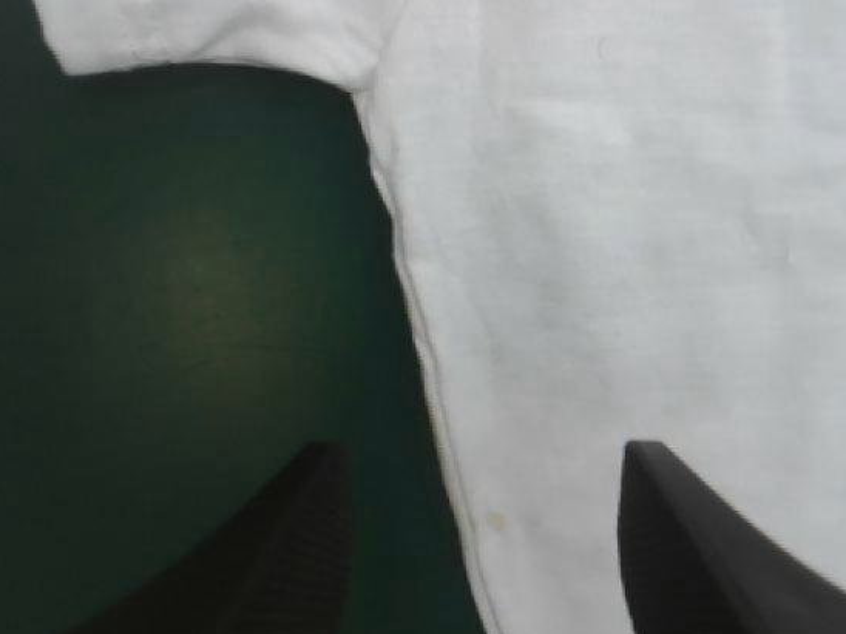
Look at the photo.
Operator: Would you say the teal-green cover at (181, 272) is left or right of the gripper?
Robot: left
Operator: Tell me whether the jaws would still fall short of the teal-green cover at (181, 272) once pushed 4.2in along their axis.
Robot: no
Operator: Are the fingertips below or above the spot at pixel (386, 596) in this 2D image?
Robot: above
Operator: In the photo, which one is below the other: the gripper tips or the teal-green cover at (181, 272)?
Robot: the gripper tips
